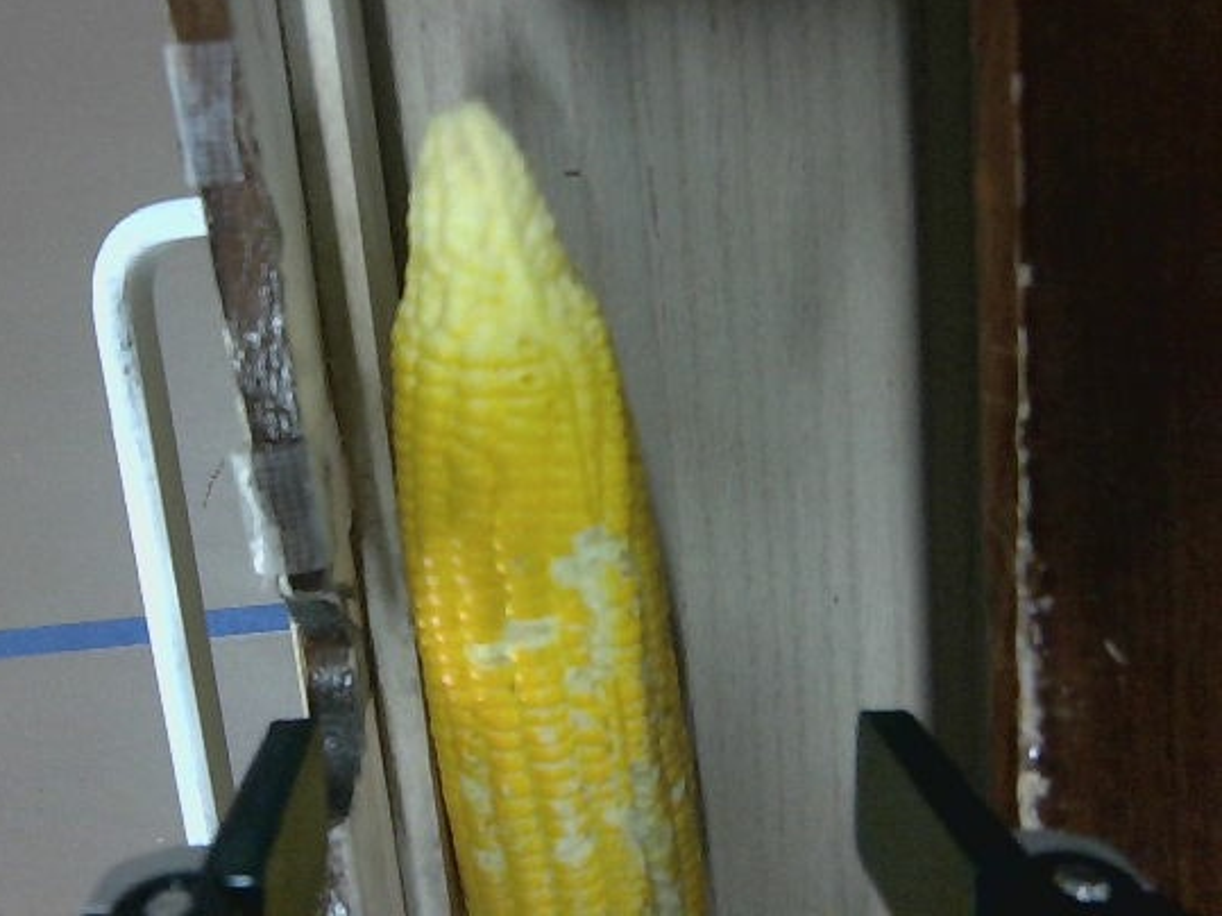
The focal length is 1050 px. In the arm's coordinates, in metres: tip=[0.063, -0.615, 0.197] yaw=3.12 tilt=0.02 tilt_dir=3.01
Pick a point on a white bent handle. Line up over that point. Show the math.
White bent handle: at (130, 252)
Spot straight below the gripper: (568, 670)
Offset right in the picture ≈ -0.080 m
Offset up in the picture ≈ 0.077 m
Picture right, in the arm's axes = (cos(yaw), sin(yaw)) = (cos(3.12), sin(3.12)) = (-1.000, 0.022)
Picture up, in the arm's axes = (-sin(yaw), cos(yaw)) = (-0.022, -1.000)
Move = offset right × picture right + offset up × picture up = -0.080 × (-1.000, 0.022) + 0.077 × (-0.022, -1.000) = (0.078, -0.079) m
New position = tip + move = (0.063, -0.615) + (0.078, -0.079) = (0.141, -0.694) m
Length of the move = √(0.078² + (-0.079)²) = 0.111 m
Lined up before the move (within 0.02 m)? 0.111 ≥ 0.02, so no
